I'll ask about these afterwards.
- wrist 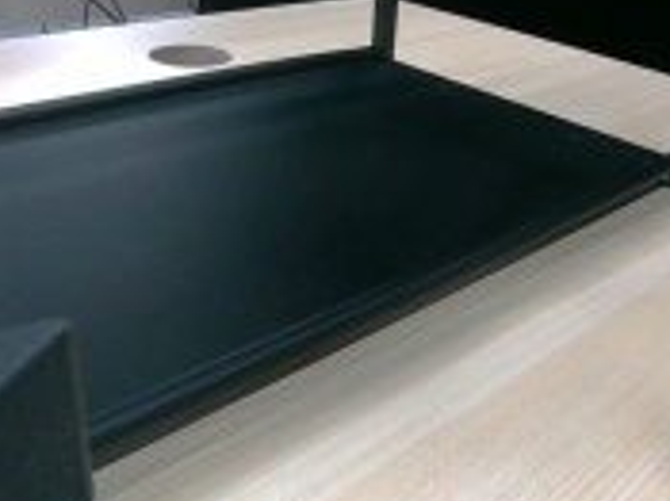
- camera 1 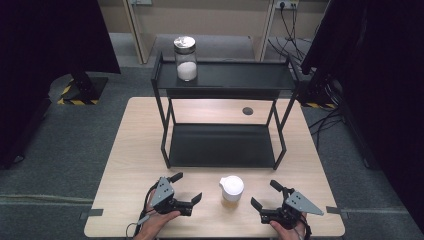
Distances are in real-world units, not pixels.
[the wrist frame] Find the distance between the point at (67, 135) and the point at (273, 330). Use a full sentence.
As the crow flies, the point at (67, 135) to the point at (273, 330) is 0.174 m.
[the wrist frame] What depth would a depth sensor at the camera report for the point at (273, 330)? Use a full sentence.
The distance between the camera and the point at (273, 330) comes out to 0.249 m.
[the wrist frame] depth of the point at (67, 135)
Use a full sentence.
The scene depth at the point at (67, 135) is 0.374 m.
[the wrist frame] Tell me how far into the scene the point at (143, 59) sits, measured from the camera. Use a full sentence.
In camera coordinates, the point at (143, 59) has a depth of 0.514 m.
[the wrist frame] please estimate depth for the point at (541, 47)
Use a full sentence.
The estimated depth of the point at (541, 47) from the camera is 0.594 m.
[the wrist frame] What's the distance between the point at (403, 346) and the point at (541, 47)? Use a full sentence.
distance from the point at (403, 346) to the point at (541, 47) is roughly 0.404 m
